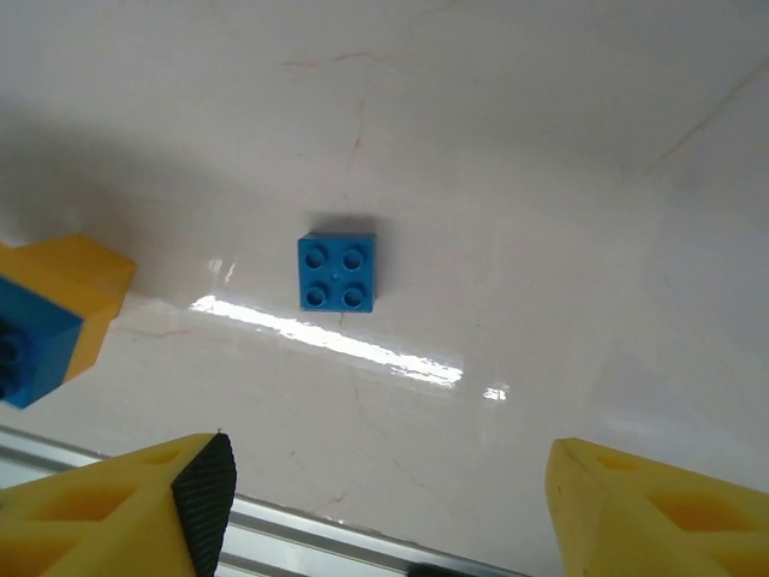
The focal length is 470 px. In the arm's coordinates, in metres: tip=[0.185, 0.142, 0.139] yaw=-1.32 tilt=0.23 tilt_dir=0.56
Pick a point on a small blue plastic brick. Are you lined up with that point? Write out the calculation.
Small blue plastic brick: at (338, 263)
Where the gripper would land: (407, 293)
Error right in the picture ≈ -0.029 m
Error up in the picture ≈ 0.018 m
Picture right, in the arm's axes = (cos(yaw), sin(yaw)) = (cos(-1.32), sin(-1.32)) = (0.248, -0.969)
Picture up, in the arm's axes = (-sin(yaw), cos(yaw)) = (0.969, 0.248)
Move = error right × picture right + error up × picture up = -0.029 × (0.248, -0.969) + 0.018 × (0.969, 0.248) = (0.010, 0.033) m
New position = tip + move = (0.185, 0.142) + (0.010, 0.033) = (0.195, 0.175) m
Length of the move = √(0.010² + 0.033²) = 0.034 m
Lined up (within 0.02 m)? 0.034 ≥ 0.02, so no
